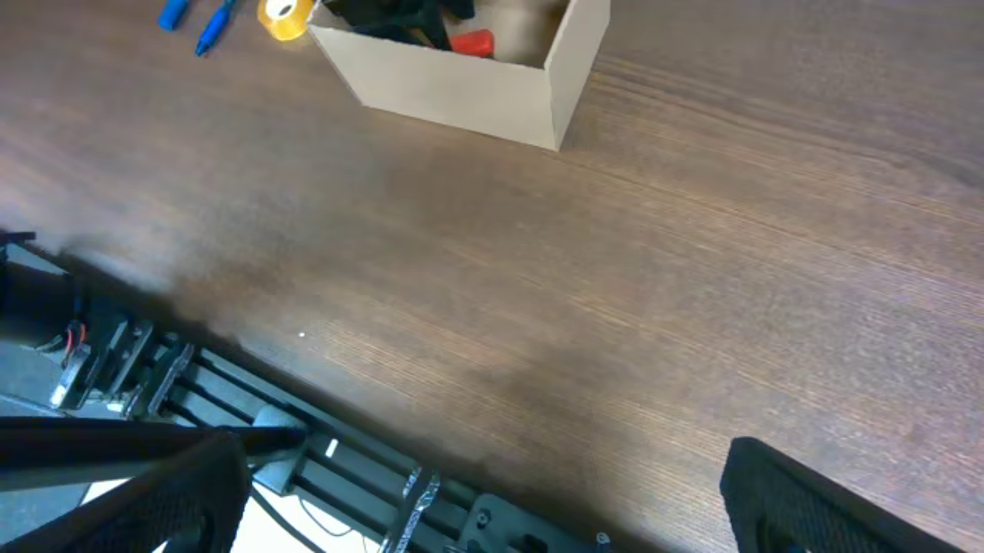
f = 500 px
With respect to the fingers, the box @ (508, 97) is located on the right.
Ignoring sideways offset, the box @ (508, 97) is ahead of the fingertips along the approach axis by 31.5 centimeters.
